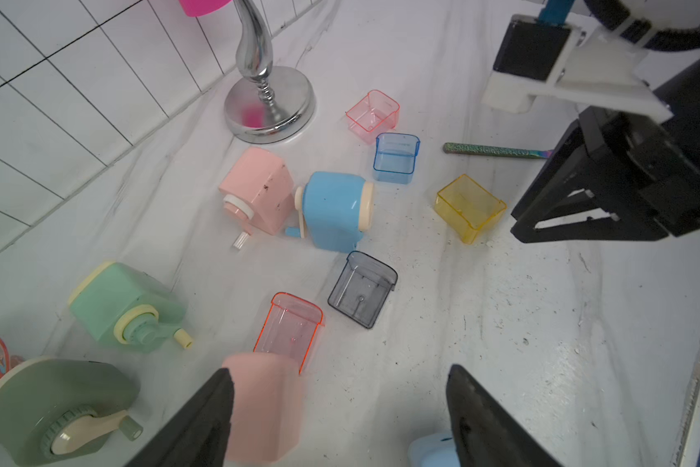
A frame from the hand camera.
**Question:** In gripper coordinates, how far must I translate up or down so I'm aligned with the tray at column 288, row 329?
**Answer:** down by 139 mm

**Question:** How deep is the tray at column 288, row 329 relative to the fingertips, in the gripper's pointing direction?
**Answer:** 149 mm

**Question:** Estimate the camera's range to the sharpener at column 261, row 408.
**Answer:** 194 mm

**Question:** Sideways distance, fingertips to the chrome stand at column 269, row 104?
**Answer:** left by 89 mm

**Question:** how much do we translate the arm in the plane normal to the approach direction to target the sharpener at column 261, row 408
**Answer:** left by 47 mm and down by 110 mm

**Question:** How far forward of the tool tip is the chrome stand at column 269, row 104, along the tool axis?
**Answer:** 391 mm

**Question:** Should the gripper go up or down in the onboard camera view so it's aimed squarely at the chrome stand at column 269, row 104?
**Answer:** up

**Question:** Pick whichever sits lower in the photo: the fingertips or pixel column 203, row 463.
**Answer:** pixel column 203, row 463

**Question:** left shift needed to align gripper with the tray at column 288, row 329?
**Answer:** yes

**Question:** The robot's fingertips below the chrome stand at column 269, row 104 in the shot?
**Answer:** yes

